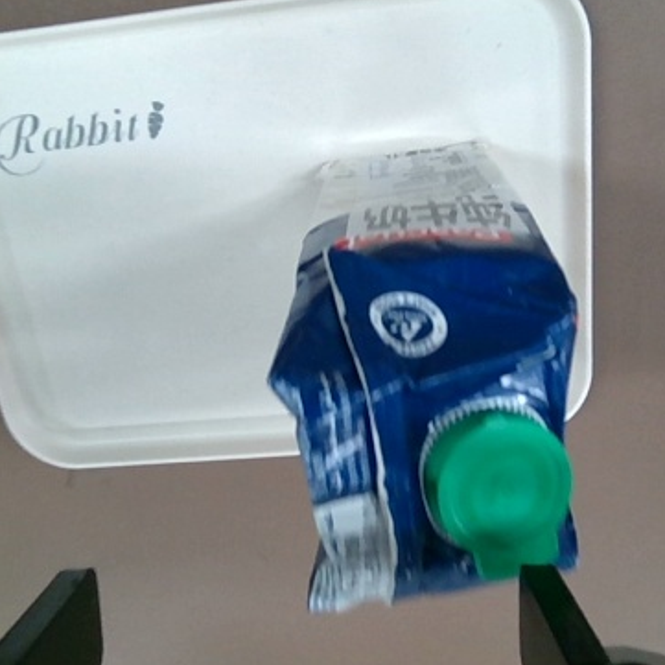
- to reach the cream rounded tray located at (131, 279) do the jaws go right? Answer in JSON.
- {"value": false}
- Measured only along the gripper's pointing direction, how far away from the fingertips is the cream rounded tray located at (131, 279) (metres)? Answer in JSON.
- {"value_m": 0.193}
